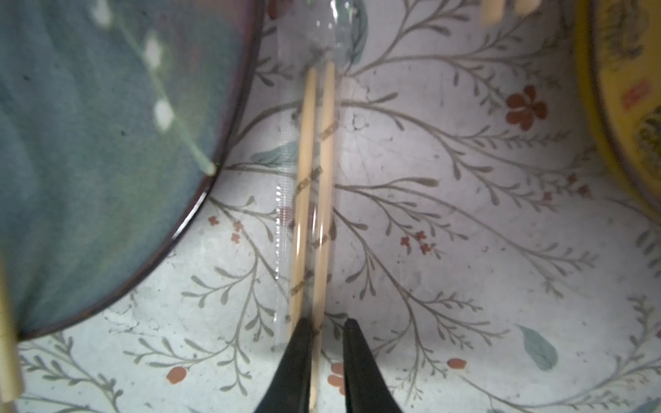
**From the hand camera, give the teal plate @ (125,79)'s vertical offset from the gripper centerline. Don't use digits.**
Up nine centimetres.

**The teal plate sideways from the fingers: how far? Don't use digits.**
Left six centimetres.

